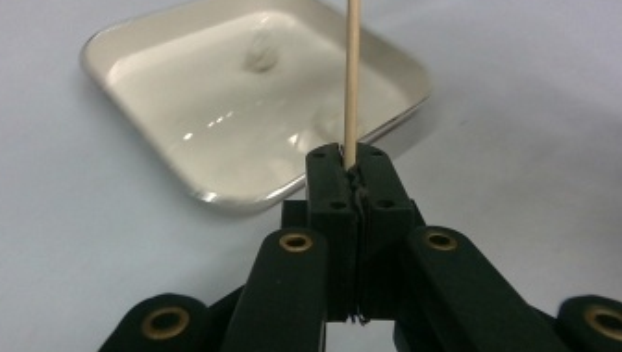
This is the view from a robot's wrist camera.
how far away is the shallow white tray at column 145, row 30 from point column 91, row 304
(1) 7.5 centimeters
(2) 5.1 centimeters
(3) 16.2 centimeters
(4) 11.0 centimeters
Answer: 3
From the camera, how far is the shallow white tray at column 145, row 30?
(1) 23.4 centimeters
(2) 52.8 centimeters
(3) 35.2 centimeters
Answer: 1
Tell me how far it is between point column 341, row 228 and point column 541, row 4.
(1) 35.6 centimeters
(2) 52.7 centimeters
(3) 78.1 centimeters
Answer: 1
